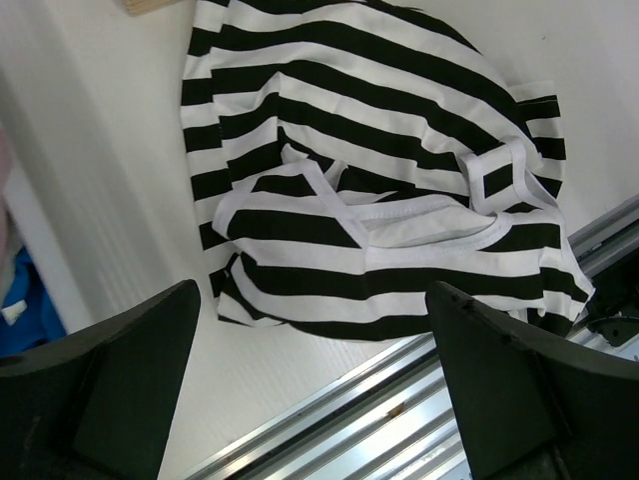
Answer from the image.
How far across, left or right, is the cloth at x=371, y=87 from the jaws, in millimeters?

46 mm to the right

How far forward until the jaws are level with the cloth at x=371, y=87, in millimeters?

roughly 248 mm

